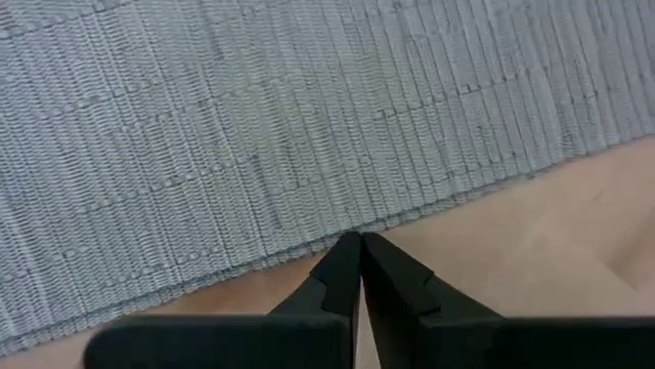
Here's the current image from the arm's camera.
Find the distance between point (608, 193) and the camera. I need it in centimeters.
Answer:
Approx. 12.6cm.
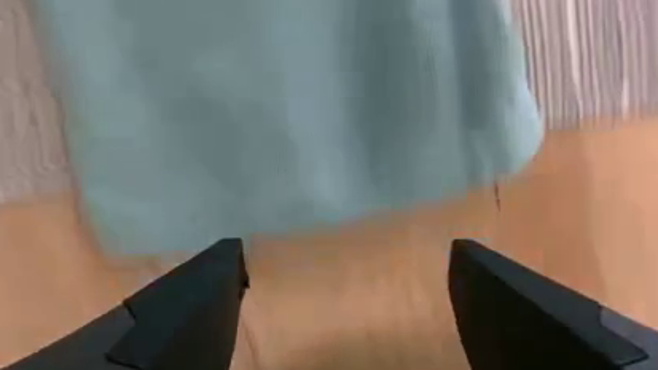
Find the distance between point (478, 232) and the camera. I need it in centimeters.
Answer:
Approx. 14.6cm.
